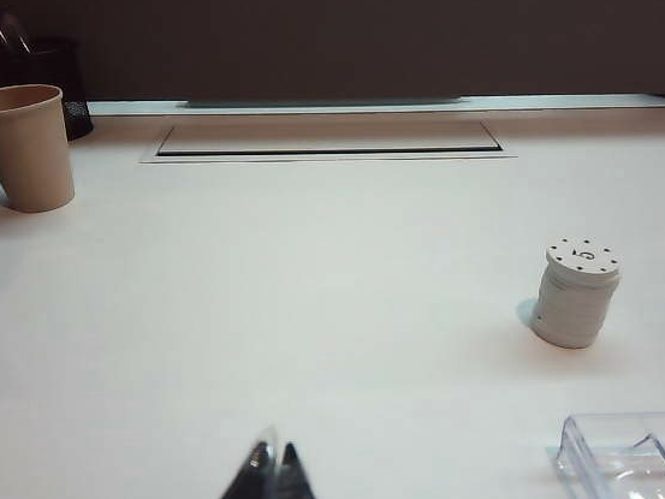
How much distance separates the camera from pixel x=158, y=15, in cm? 61.6cm.
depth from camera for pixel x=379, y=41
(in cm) 64.2cm.
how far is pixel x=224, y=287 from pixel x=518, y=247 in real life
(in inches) 8.8in.
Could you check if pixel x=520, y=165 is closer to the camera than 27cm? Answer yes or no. No.
